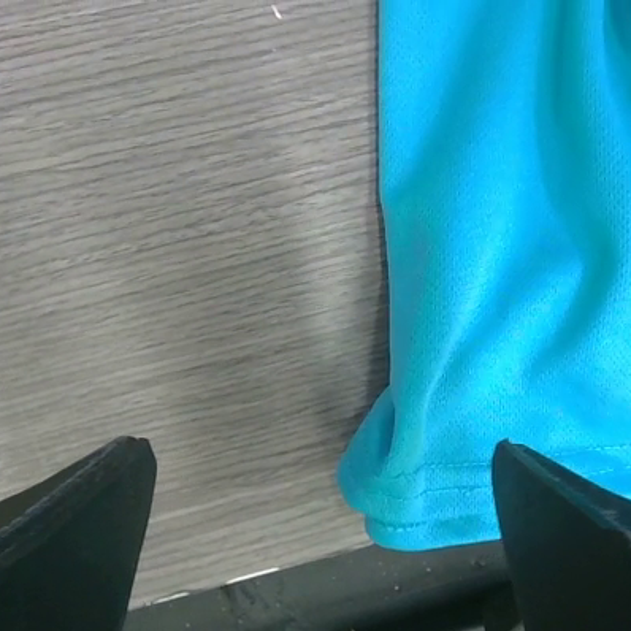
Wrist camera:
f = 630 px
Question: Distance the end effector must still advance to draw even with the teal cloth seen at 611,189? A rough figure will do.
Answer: 8 cm

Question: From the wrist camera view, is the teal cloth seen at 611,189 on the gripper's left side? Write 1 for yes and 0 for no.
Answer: 0

